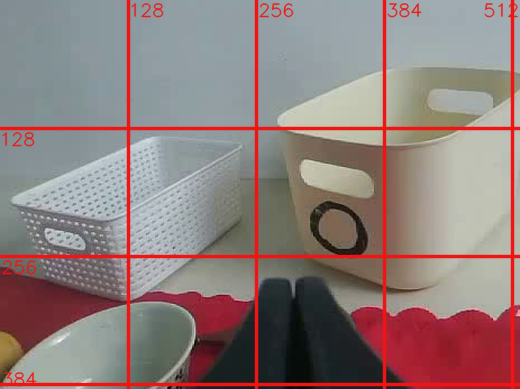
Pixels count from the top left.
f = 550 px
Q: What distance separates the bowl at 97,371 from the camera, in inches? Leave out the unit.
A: 16.7
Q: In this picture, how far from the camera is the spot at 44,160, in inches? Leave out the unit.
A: 34.9
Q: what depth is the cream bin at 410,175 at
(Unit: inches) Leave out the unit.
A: 16.4
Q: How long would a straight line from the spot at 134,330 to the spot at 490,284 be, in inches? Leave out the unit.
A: 11.7
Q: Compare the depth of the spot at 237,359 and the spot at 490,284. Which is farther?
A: spot at 490,284
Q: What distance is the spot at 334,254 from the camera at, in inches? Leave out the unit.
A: 20.2
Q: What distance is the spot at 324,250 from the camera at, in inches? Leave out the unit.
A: 20.6
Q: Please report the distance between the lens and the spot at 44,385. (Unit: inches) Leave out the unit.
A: 15.6
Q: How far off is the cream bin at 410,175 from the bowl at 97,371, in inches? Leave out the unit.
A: 10.8
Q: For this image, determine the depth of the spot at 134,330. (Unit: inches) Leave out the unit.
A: 17.0
